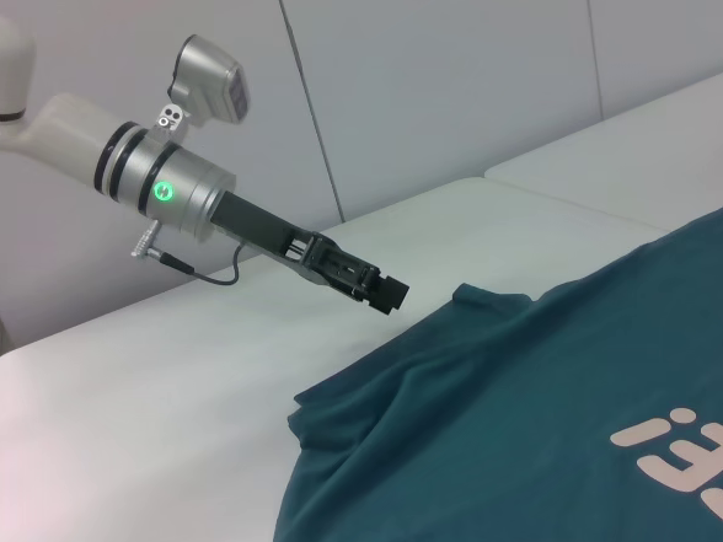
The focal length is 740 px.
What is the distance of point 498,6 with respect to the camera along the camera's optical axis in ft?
2.994

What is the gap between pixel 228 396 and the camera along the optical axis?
23.47 inches

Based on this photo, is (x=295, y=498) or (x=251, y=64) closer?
(x=295, y=498)

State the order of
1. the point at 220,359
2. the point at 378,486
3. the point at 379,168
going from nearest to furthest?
the point at 378,486 → the point at 220,359 → the point at 379,168

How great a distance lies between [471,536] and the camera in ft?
1.248

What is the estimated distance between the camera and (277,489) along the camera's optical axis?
0.471 metres

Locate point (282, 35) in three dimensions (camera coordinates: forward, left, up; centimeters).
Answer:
(83.6, 8.8, 26.2)

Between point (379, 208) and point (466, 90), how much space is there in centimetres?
18.3

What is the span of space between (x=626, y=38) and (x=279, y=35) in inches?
18.53

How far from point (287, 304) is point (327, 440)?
0.265 metres

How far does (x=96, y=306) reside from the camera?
34.14 inches

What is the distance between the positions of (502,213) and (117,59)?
1.422 feet

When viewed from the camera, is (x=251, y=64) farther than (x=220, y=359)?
Yes

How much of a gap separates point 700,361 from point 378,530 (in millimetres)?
225

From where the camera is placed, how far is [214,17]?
80.5cm

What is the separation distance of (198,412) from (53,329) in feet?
1.165

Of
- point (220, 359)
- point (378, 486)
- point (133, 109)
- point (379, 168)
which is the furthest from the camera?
point (379, 168)

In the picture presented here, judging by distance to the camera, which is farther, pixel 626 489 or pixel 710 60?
pixel 710 60

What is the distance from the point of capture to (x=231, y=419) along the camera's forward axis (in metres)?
0.563

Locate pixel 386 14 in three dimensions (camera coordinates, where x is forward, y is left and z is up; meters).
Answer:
(0.868, -0.029, 0.297)

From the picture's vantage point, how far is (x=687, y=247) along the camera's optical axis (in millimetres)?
603

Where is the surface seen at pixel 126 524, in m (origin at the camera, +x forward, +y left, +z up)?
(0.482, 0.150, -0.162)

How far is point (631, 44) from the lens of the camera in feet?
3.267
